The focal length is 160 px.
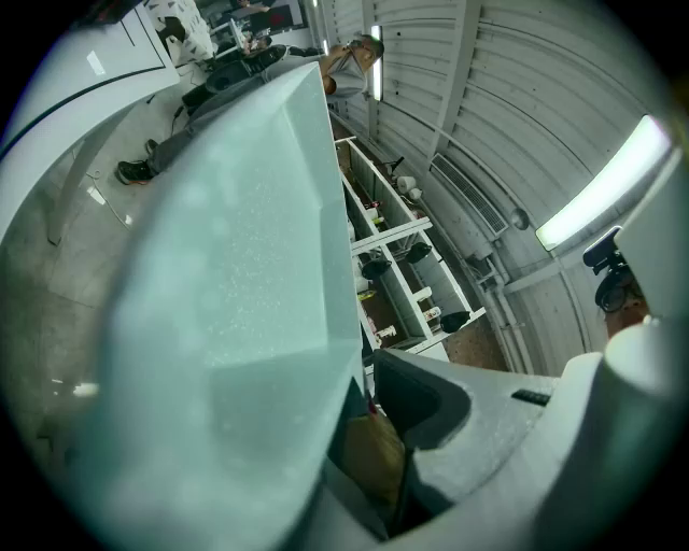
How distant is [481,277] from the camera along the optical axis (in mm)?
1696

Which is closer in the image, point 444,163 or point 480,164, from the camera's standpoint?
point 480,164

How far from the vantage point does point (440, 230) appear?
2.053 metres

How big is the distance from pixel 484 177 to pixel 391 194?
3.799 ft

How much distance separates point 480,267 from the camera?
1.688 m

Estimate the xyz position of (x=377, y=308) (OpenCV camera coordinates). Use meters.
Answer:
(0.345, 0.396, 1.790)

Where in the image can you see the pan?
(226, 302)

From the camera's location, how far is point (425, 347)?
1153 millimetres

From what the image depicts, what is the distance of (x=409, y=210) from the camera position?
1597 millimetres

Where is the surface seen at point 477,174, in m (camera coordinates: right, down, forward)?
(1.563, -1.179, 1.456)

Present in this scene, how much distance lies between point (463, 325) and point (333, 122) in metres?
5.501

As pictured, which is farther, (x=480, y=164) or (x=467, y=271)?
(x=467, y=271)

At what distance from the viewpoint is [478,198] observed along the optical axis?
1.387 m

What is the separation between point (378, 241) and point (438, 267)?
0.618 m

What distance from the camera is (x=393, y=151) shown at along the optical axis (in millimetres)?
2800

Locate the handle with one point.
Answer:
(374, 458)

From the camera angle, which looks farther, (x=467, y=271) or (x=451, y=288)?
(x=467, y=271)

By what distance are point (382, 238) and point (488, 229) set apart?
47.62 inches

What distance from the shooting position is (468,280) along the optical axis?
186.4 cm
